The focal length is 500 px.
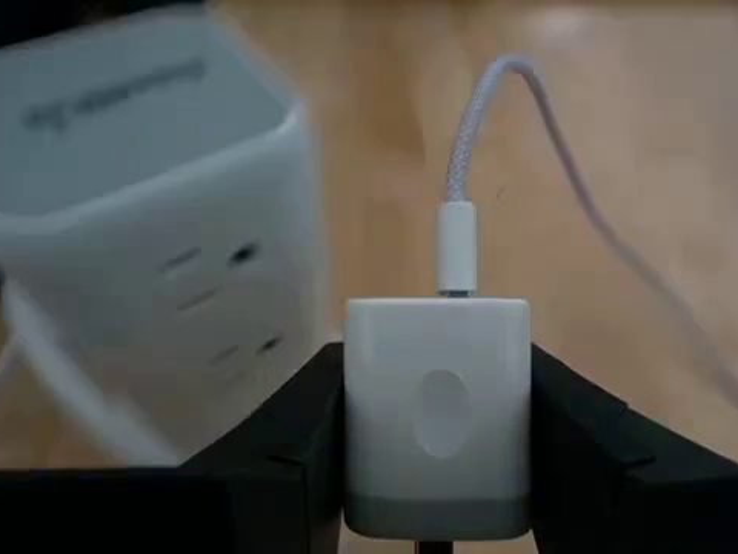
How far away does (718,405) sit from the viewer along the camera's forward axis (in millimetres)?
214

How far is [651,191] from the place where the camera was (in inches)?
11.65

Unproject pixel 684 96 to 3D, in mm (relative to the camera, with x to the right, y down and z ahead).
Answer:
(234, -134, 357)

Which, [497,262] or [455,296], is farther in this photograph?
[497,262]

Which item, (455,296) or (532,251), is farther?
(532,251)

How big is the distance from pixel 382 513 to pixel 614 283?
21.8cm

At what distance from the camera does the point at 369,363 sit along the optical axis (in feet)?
0.269

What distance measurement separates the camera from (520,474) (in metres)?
0.079

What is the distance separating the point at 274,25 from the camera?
41.5cm

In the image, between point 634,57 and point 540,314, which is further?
point 634,57

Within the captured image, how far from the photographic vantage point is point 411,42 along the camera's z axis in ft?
1.311

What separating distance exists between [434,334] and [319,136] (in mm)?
268

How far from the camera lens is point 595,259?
10.38 inches

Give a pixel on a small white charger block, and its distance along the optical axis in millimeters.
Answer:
[437, 416], 80 millimeters

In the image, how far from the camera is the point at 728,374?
22.2cm

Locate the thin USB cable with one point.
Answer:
[557,125]

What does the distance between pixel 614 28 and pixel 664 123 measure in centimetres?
13.4

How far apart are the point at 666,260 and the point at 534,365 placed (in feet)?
0.724

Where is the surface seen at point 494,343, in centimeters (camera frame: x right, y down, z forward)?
(2.1, 1.1, 8.1)
